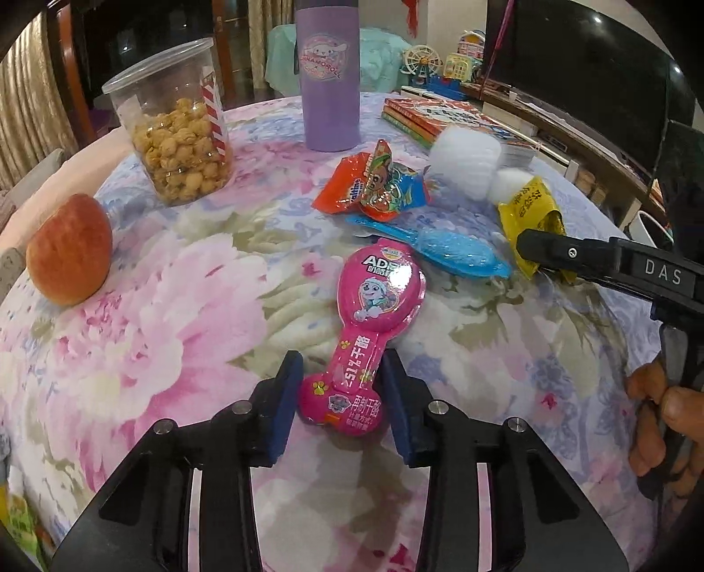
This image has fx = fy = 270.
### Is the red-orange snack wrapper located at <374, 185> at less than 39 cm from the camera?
Yes.

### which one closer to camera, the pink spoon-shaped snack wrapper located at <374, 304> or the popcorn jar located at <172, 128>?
The pink spoon-shaped snack wrapper.

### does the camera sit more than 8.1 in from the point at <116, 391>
No.

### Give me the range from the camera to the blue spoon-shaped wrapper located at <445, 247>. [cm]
14 cm.

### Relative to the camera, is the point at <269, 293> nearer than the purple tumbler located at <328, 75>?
Yes.

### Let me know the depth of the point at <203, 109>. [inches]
7 in.

